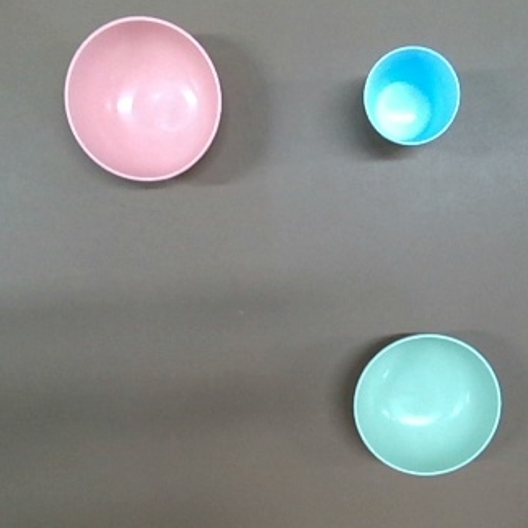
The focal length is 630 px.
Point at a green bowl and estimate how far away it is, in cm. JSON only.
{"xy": [429, 398], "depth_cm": 61.7}
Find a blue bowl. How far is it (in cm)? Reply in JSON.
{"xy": [411, 96], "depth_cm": 57.2}
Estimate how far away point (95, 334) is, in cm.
62.3
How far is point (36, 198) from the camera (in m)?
0.601
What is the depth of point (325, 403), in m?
0.631
